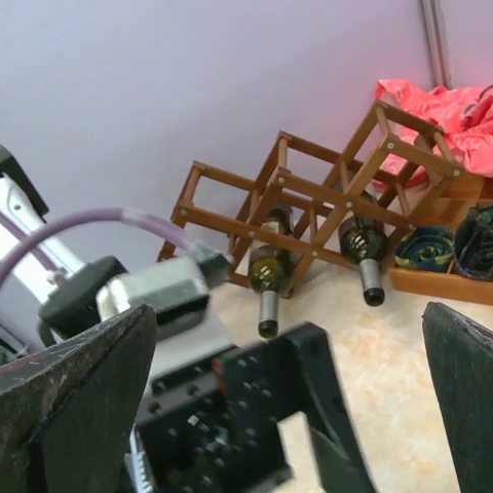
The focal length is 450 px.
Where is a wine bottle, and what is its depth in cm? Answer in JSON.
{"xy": [361, 230], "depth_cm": 66.3}
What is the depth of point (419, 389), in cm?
56.4
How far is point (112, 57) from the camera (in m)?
0.69
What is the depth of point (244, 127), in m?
0.84
